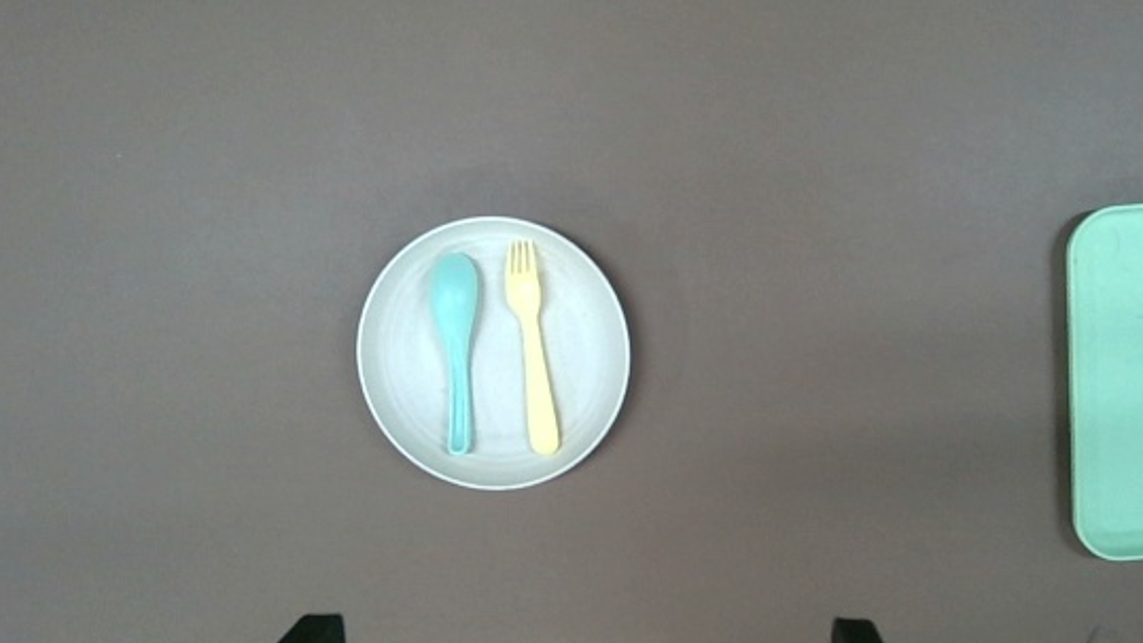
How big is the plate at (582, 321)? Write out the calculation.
Physical size ≈ 20.1 cm
Edges: (357, 353), (630, 353)
Size in pixels = 630 − 357 = 273 px
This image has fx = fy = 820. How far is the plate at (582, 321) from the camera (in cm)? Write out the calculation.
Distance = focal length × physical size ÷ size in pixels = 820 × 20.1 ÷ 273 = 60.4 cm
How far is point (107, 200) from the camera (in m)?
0.607
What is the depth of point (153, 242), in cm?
61.0
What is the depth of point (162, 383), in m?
0.621
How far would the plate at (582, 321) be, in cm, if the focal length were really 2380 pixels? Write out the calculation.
Distance = focal length × physical size ÷ size in pixels = 2380 × 20.1 ÷ 273 = 175.2 cm
